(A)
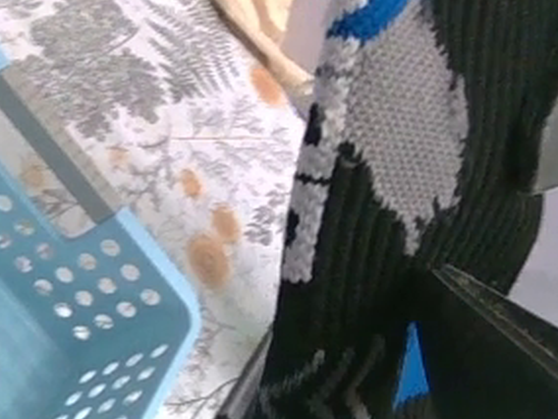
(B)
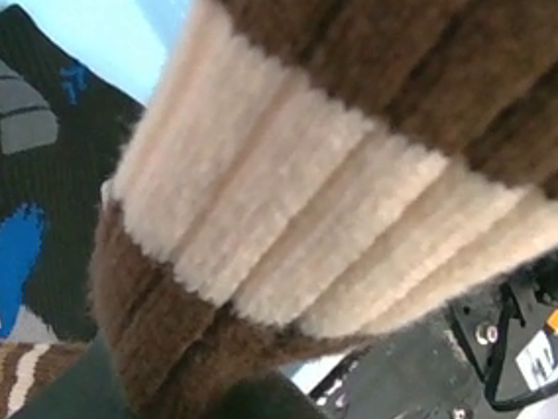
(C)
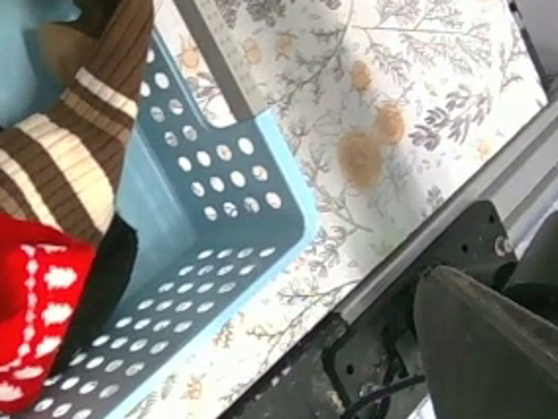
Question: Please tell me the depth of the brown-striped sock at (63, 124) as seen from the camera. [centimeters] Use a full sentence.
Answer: The brown-striped sock at (63, 124) lies at roughly 37.1 centimeters from the camera.

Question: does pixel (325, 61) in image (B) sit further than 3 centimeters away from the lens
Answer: yes

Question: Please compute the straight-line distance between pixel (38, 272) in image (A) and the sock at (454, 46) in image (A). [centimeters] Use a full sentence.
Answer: As the crow flies, pixel (38, 272) in image (A) to the sock at (454, 46) in image (A) is 29.5 centimeters.

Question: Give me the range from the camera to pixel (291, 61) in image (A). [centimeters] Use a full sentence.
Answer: From where the picture was taken, pixel (291, 61) in image (A) is about 80.3 centimeters away.

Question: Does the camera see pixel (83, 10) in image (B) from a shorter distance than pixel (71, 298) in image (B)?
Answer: no

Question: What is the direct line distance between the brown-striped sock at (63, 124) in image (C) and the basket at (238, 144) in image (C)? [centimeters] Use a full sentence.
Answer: The brown-striped sock at (63, 124) in image (C) and the basket at (238, 144) in image (C) sit about 8.3 centimeters from each other.

